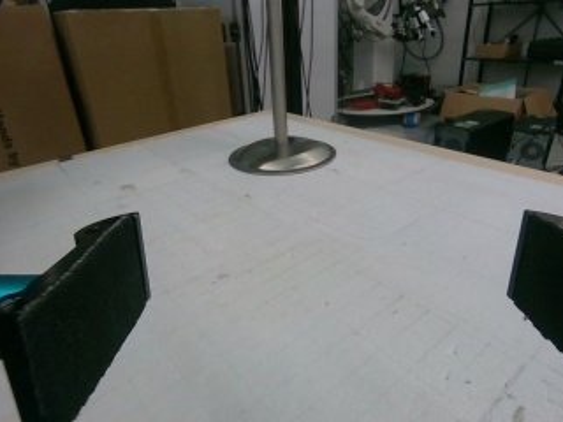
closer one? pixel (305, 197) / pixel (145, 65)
pixel (305, 197)
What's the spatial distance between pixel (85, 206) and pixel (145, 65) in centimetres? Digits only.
145
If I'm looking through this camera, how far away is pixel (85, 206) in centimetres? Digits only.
42
